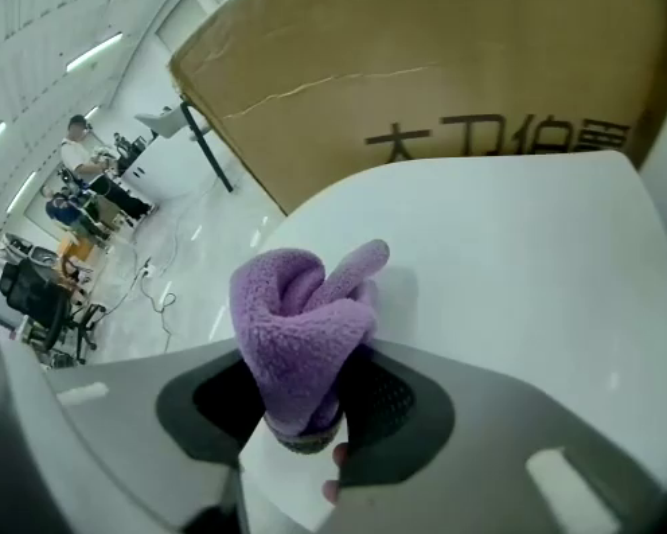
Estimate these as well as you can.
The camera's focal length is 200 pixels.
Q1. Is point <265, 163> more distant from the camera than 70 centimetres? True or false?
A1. false

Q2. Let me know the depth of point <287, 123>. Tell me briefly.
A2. About 22.3 centimetres.

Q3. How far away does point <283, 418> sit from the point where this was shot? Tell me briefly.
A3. About 8.6 centimetres.

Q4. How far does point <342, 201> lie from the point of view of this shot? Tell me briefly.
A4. I'd say 23.7 centimetres.

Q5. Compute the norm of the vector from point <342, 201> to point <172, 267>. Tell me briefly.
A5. Somewhere around 141.4 centimetres.

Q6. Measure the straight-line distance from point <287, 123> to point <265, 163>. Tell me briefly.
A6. Looks like 10.2 centimetres.

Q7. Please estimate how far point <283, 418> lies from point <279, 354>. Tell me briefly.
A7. Roughly 4.5 centimetres.

